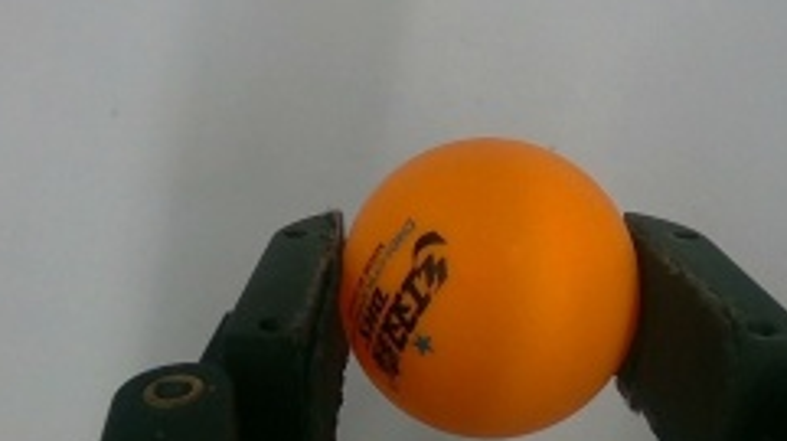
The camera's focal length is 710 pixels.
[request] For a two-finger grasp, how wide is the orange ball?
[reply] Approximately 35 millimeters.
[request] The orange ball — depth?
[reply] Approximately 73 millimeters.
